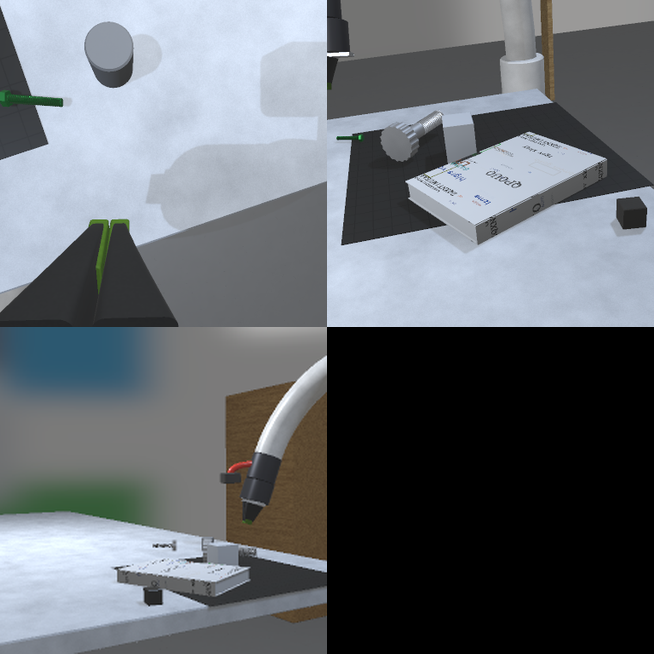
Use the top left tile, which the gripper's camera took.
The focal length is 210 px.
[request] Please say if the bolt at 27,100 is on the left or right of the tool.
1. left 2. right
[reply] 1
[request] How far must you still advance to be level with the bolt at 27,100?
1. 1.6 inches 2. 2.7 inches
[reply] 2
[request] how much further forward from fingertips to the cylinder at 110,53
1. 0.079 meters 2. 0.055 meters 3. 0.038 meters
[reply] 2
